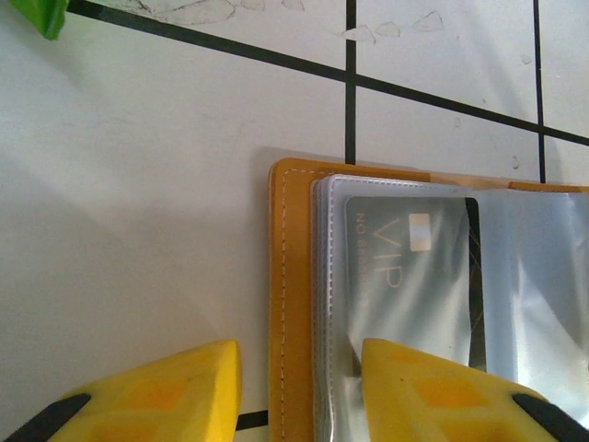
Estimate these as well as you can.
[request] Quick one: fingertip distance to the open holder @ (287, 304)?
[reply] roughly 1.3 cm
